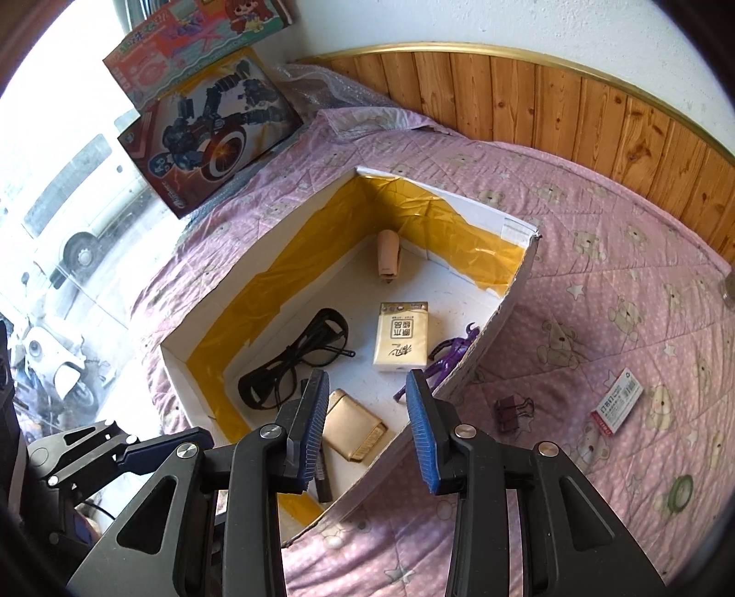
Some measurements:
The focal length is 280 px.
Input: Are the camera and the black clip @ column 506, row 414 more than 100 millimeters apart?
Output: yes
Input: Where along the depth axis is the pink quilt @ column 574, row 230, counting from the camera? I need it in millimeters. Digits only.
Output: 336
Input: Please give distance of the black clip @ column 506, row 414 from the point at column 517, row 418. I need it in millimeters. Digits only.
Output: 13
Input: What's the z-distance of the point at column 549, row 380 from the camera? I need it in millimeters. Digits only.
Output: 242
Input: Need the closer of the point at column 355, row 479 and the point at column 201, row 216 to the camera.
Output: point at column 355, row 479
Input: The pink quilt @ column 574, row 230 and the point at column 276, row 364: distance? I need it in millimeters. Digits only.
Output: 468
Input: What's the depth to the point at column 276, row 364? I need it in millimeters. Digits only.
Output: 320
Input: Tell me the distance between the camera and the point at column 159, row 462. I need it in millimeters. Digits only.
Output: 104
